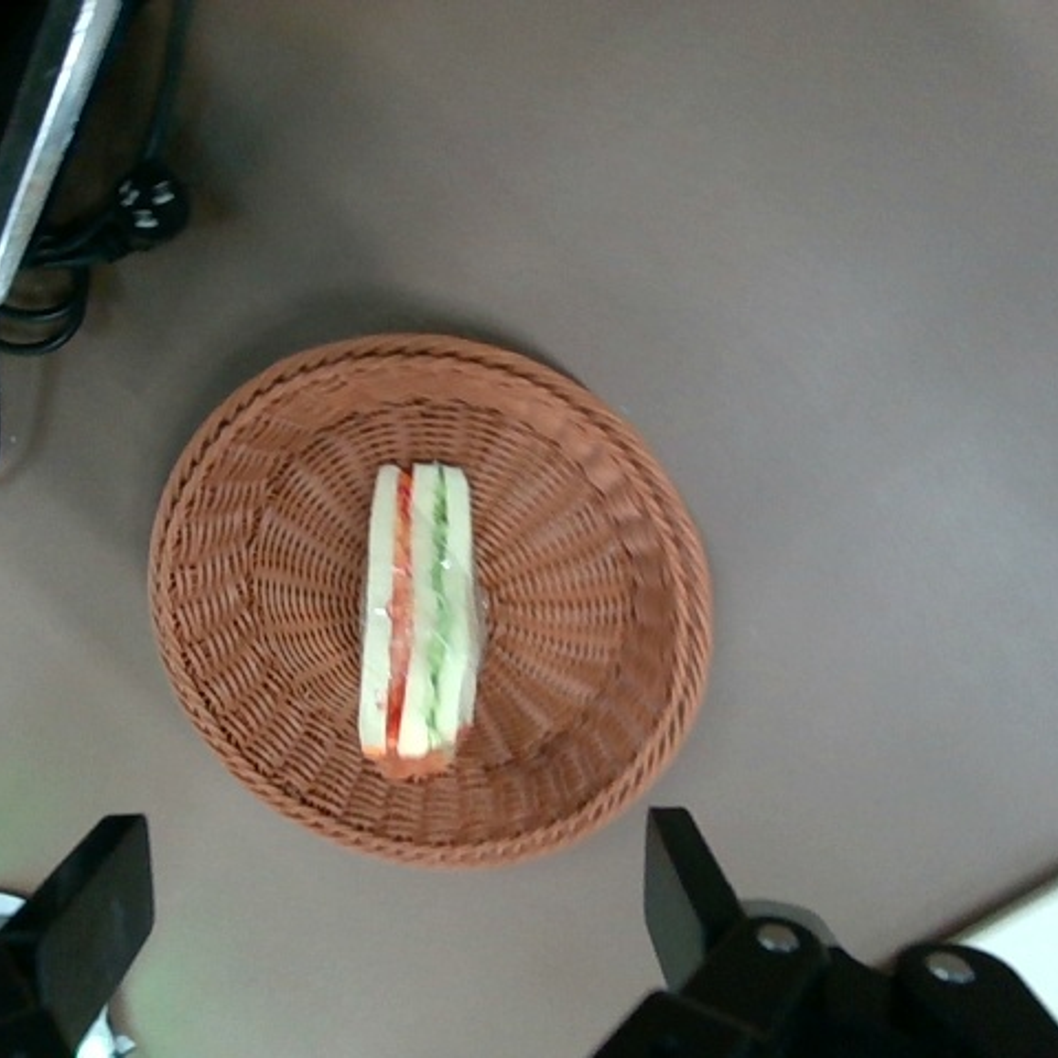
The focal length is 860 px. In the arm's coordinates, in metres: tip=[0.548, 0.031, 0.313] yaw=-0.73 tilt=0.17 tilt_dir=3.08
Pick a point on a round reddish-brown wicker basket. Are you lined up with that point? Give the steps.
Round reddish-brown wicker basket: at (594, 567)
Where the gripper would land: (558, 488)
Error right in the picture: about 0.020 m
Error up in the picture: about -0.044 m
Picture right, in the arm's axes = (cos(yaw), sin(yaw)) = (cos(-0.73), sin(-0.73)) = (0.745, -0.667)
Picture up, in the arm's axes = (-sin(yaw), cos(yaw)) = (0.667, 0.745)
Move = error right * picture right + error up * picture up = 0.020 * (0.745, -0.667) + (-0.044) * (0.667, 0.745) = (-0.014, -0.046) m
Target = tip + move = (0.548, 0.031) + (-0.014, -0.046) = (0.534, -0.015) m
Distance to move = sqrt((-0.014)^2 + (-0.046)^2) = 0.048 m
Lined up (within 0.02 m)? 0.048 >= 0.02, so no
